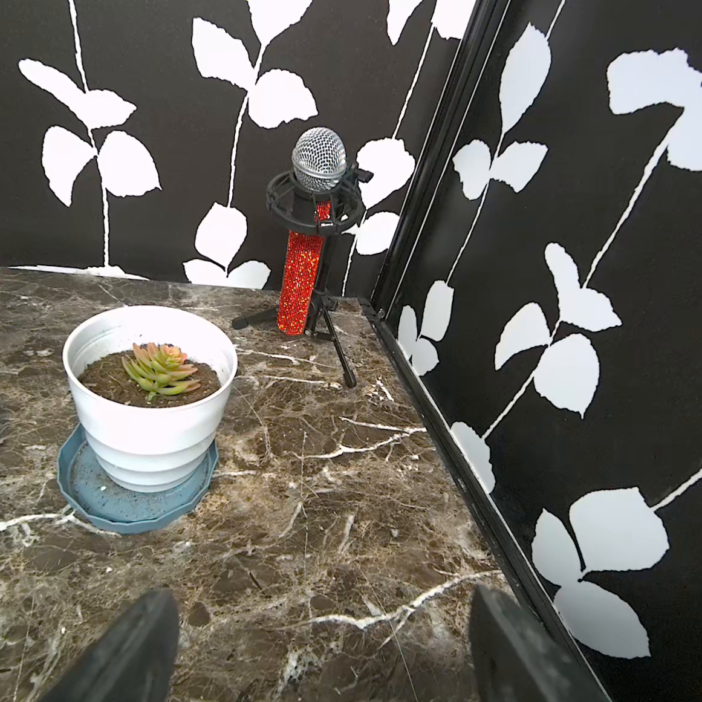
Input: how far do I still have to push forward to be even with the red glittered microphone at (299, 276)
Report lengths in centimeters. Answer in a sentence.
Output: To be level with the red glittered microphone at (299, 276), the gripper must still advance 40.8 centimeters.
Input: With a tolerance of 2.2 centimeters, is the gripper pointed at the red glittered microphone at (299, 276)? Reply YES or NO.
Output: NO
